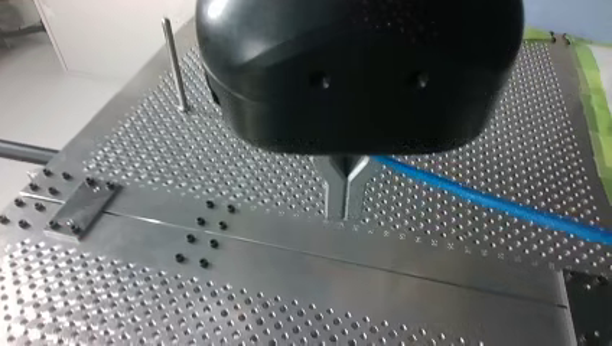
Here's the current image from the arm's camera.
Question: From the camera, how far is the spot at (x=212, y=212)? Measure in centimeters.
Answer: around 57.7 cm

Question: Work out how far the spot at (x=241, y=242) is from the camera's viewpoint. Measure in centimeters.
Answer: around 54.5 cm

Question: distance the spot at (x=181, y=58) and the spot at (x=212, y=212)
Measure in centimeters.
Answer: around 41.4 cm

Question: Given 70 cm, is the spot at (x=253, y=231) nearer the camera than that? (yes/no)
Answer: yes

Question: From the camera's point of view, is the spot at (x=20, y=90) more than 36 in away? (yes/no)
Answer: yes

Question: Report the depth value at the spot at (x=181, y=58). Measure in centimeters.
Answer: around 85.3 cm

